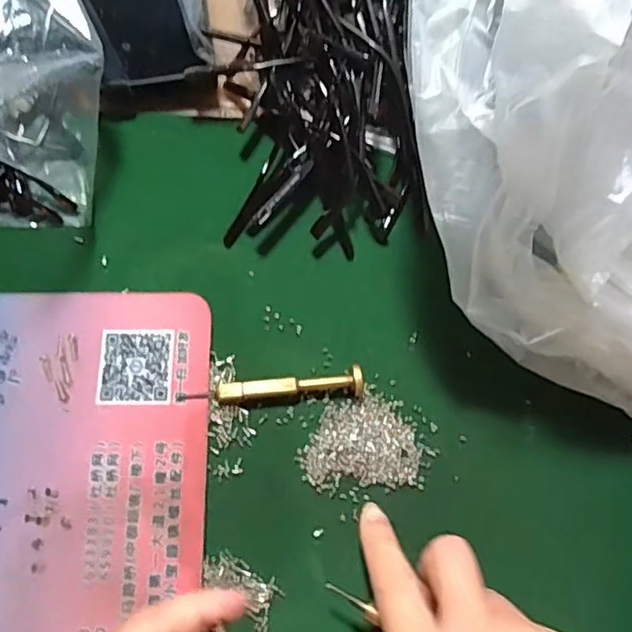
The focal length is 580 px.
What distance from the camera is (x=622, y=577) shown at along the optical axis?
0.32 metres

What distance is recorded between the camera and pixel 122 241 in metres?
0.33

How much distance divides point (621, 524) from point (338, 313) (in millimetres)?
175

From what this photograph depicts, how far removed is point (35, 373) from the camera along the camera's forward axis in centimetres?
30.4

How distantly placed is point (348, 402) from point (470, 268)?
10.2cm

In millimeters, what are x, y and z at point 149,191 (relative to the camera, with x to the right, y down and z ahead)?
(-100, -75, 332)

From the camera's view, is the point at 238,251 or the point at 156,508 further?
the point at 238,251

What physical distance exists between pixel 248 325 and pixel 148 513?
0.11 meters

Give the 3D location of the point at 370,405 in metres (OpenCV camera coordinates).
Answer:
(0.027, 0.045, 0.315)

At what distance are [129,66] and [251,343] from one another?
0.585 ft

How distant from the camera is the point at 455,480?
1.029 ft

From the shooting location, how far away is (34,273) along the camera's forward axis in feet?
1.04

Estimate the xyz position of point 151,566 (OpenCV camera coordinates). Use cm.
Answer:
(-8.0, 11.9, 28.9)

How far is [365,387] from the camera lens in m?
0.32

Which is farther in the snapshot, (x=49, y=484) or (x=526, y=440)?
(x=526, y=440)

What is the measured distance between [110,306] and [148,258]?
0.112ft

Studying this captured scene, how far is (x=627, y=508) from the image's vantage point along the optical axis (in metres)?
0.32

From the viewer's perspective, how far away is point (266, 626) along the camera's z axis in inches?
11.45

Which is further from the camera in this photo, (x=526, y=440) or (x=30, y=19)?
(x=526, y=440)

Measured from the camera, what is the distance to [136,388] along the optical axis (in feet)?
1.00

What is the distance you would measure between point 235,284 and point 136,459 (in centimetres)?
10.5
